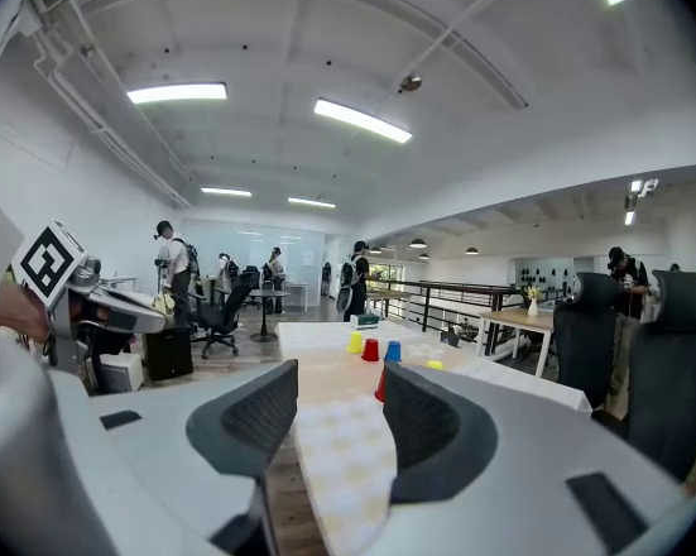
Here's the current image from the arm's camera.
Input: For this photo, is the spot at <260, 153> or the spot at <426, 370> closer to the camera?
a: the spot at <426, 370>
b: the spot at <260, 153>
Output: a: the spot at <426, 370>
Input: Depth of the spot at <245, 118> minus depth of the spot at <401, 403>?
a: 1.18m
b: 1.67m
c: 2.35m
Output: c: 2.35m
Input: What's the camera's distance to the spot at <452, 137>?
a: 2.50m
b: 1.18m
Output: a: 2.50m
Input: The spot at <288, 257> — depth?
a: 1.76m
b: 5.06m
c: 2.50m
d: 3.56m
Output: b: 5.06m
